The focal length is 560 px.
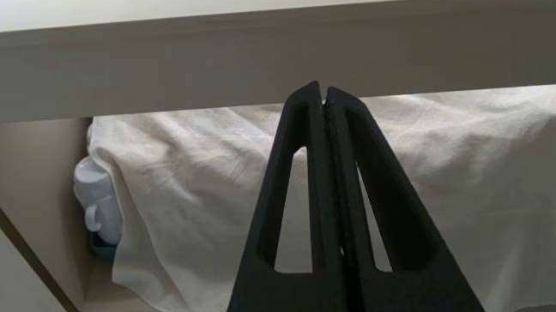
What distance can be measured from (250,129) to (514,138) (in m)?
0.341

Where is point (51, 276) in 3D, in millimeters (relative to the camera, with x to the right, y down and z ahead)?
(-293, 155, 727)

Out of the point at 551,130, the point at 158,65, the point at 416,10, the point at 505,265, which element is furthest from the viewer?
the point at 505,265

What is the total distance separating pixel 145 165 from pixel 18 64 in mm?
317

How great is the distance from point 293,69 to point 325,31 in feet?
0.147

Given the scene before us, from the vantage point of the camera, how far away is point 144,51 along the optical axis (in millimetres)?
442

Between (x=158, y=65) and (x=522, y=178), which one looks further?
(x=522, y=178)

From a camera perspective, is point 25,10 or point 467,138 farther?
point 467,138

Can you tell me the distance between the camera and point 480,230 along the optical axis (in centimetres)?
75.3

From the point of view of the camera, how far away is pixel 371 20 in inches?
16.51

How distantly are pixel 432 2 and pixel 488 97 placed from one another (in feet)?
1.155

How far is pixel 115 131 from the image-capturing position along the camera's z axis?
79.0 centimetres

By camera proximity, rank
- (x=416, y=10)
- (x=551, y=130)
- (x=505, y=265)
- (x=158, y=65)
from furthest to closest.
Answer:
(x=505, y=265), (x=551, y=130), (x=158, y=65), (x=416, y=10)

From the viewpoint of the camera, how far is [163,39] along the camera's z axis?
17.03 inches

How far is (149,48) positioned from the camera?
1.439ft

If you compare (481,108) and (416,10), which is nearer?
(416,10)

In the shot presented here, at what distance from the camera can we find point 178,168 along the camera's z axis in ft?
2.493

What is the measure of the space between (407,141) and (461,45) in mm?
302

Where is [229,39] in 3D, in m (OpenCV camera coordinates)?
(-0.038, -0.092, 0.432)

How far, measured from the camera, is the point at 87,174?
0.754 m

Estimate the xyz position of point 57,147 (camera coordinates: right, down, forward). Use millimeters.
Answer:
(-296, -13, 751)

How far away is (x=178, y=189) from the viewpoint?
0.766 meters

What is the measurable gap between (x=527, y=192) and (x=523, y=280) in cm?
12.7
